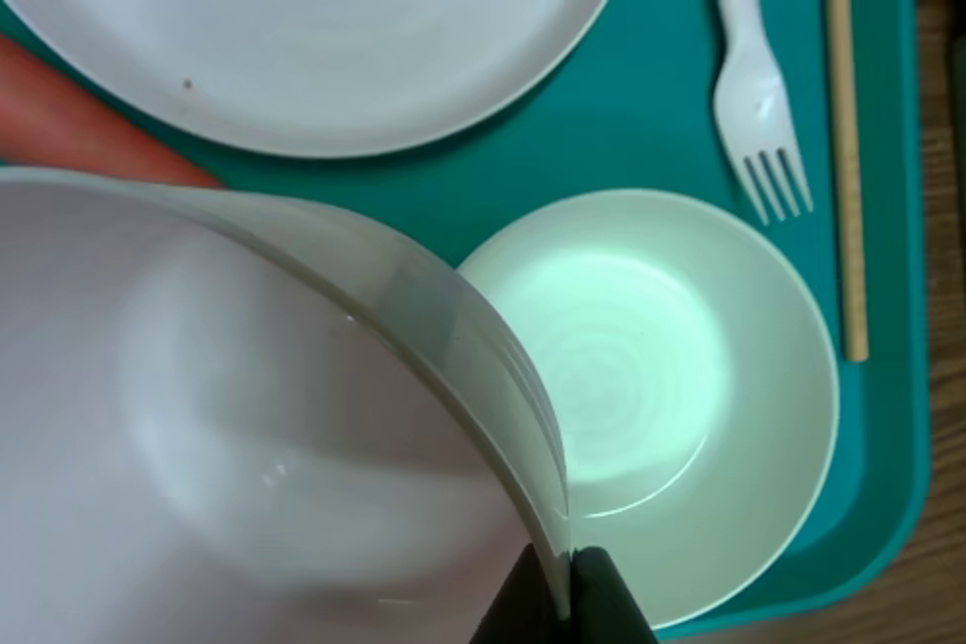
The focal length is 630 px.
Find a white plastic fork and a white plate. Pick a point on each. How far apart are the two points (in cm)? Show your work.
White plastic fork: at (751, 96), depth ~ 20.3 cm
White plate: at (307, 78), depth ~ 18.5 cm
Offset across the image ~ 13.7 cm
Depth offset = 20.3 - 18.5 = 1.8 cm
Distance = sqrt(offset across the image**2 + depth offset**2) = sqrt(13.7**2 + 1.8**2) = 13.8 cm
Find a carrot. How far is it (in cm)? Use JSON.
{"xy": [24, 115], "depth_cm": 15.5}
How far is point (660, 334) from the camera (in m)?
0.212
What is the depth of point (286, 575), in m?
0.140
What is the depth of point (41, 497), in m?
0.117
